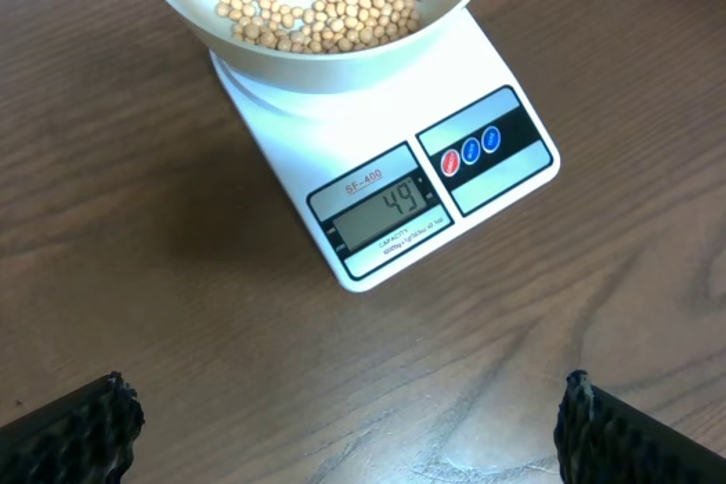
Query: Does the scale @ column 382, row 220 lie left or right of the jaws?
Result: Right.
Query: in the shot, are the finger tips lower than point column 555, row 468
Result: No.
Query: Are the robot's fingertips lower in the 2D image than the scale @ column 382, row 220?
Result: Yes.
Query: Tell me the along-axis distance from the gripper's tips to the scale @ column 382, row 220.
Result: 0.16 metres.
